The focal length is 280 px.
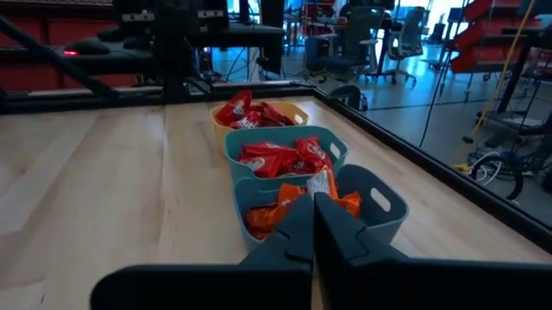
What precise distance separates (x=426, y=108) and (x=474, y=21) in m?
1.045

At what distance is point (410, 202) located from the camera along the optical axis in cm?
36.1

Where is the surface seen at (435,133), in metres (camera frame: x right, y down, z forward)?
(1.552, -0.224, 2.758)

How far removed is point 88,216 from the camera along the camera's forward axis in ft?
1.041

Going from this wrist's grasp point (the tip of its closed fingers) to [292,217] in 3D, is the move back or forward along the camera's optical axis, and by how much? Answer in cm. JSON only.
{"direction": "back", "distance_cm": 2.6}

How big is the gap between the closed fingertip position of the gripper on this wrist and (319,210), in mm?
21

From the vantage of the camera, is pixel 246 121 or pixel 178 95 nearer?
pixel 246 121

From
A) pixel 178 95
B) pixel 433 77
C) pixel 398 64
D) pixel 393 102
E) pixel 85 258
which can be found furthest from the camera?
pixel 433 77

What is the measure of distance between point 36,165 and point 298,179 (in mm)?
390

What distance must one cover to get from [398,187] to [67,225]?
40.9cm

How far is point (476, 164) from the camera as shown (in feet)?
6.788

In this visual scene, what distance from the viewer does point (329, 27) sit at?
380.7 cm

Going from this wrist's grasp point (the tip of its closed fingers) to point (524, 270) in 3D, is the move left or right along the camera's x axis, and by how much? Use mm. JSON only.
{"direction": "right", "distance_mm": 20}

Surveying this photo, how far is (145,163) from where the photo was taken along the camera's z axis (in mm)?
427

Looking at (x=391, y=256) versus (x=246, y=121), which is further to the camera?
(x=246, y=121)

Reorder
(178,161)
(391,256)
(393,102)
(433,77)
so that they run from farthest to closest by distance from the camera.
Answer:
(433,77) > (393,102) > (178,161) > (391,256)

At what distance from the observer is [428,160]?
1.432 feet

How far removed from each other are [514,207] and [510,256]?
75 millimetres

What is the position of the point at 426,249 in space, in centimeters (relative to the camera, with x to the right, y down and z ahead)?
(15.4, 9.6, 29.0)

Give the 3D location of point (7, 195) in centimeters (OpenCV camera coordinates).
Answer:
(-33.8, 4.8, 34.7)

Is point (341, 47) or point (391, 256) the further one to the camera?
point (341, 47)

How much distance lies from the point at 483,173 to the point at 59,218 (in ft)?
8.297

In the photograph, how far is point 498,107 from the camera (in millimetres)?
3229

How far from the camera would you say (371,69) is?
4039 millimetres

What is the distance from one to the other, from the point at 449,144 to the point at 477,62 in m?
1.424

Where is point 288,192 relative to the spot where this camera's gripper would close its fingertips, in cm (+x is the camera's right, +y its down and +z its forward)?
(0.0, 1.9, 18.6)

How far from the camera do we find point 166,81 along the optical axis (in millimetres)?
662
